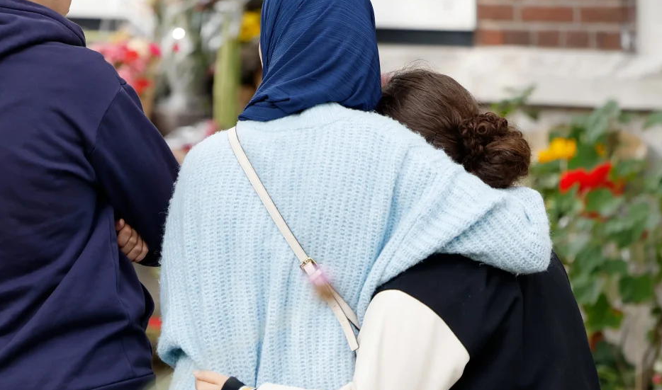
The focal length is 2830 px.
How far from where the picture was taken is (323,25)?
397cm

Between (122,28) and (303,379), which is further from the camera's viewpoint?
(122,28)

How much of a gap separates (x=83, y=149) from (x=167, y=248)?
23 cm

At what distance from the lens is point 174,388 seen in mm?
4169

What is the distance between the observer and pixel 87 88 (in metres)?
4.23

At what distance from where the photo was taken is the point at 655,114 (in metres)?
8.10

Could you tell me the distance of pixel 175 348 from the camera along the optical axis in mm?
4193

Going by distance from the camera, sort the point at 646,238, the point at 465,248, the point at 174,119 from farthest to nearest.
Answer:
1. the point at 174,119
2. the point at 646,238
3. the point at 465,248

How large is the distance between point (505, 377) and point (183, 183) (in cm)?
59

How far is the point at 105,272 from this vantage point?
4.30 metres

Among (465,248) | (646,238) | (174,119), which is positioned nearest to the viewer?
(465,248)

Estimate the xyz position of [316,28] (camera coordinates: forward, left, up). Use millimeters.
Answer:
(3977, 20, 234)

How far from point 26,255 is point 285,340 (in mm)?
461

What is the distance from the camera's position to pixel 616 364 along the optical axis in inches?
327

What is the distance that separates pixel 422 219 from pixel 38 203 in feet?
2.20

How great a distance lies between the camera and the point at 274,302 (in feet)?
12.9

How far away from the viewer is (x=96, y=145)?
4.25m

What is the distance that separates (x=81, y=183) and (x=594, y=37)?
502 centimetres

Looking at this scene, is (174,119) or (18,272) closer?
(18,272)

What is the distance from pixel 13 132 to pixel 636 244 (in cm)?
428

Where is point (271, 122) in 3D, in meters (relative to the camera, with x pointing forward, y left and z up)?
(4.06, 0.09, 0.10)

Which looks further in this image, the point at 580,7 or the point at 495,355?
the point at 580,7

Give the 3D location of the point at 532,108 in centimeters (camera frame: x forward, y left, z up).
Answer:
(922, -66, 28)
